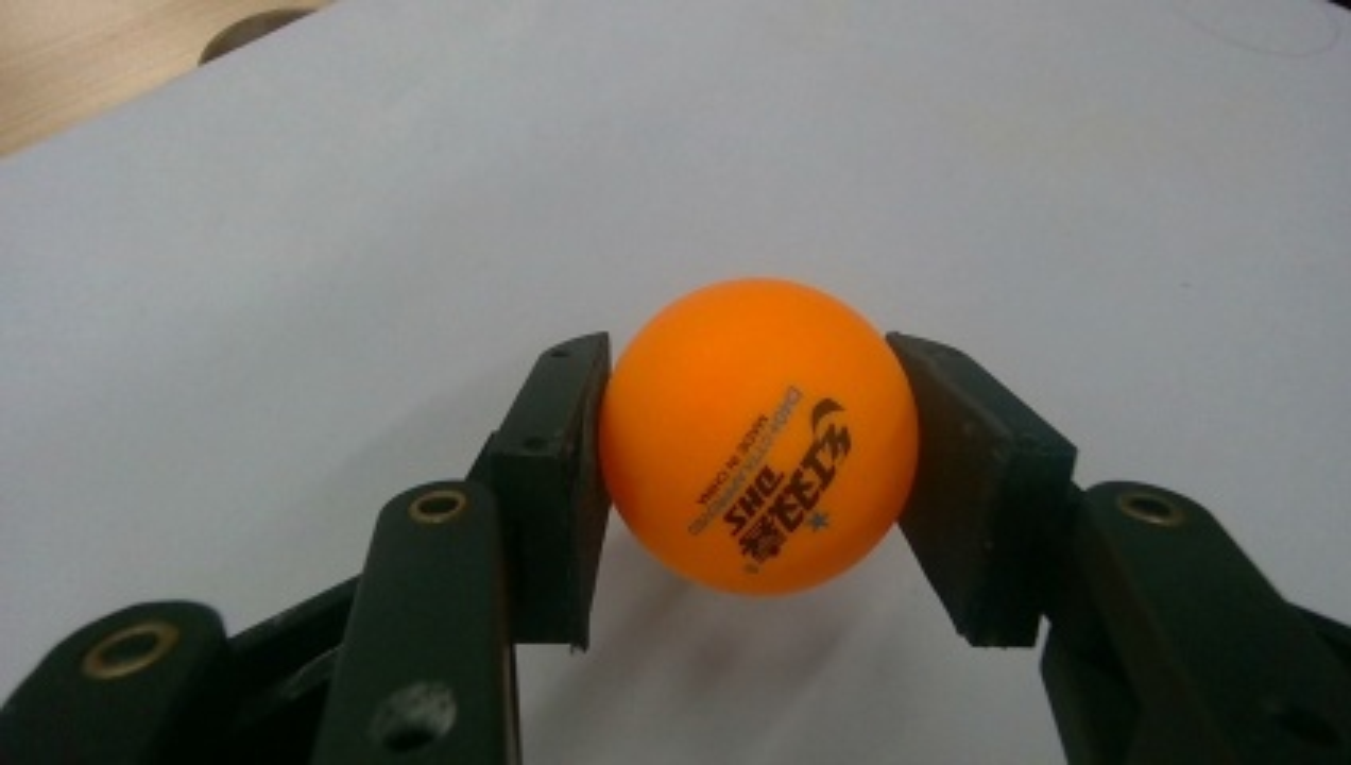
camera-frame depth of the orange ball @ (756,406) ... 3 inches.
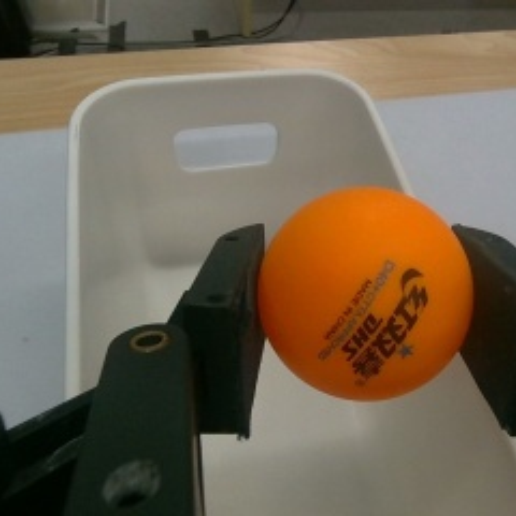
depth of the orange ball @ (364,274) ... 3 inches.
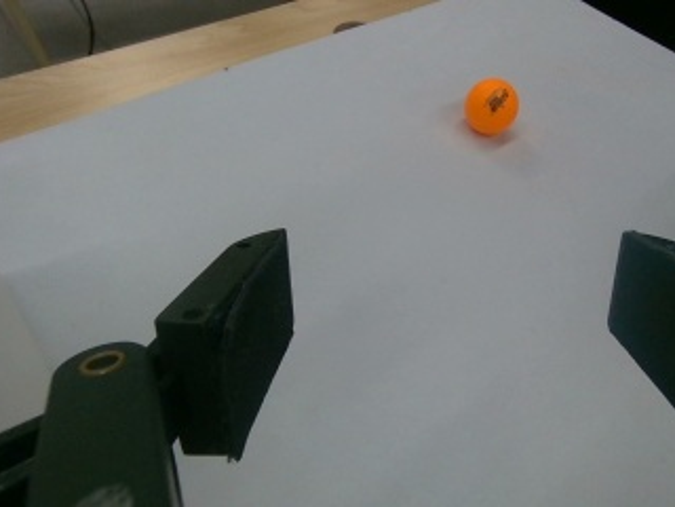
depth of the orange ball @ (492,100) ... 13 inches.
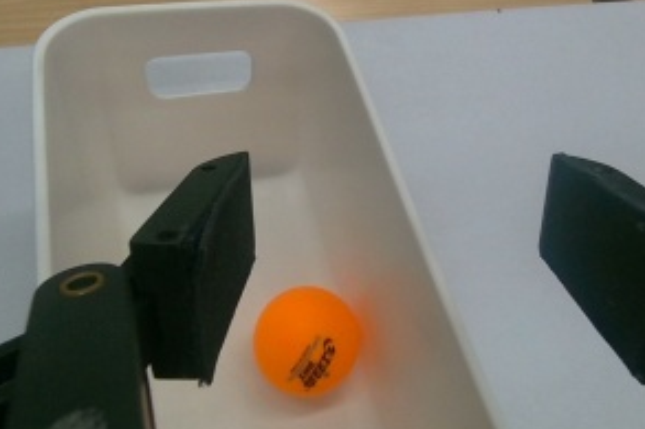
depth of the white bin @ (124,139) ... 8 inches.
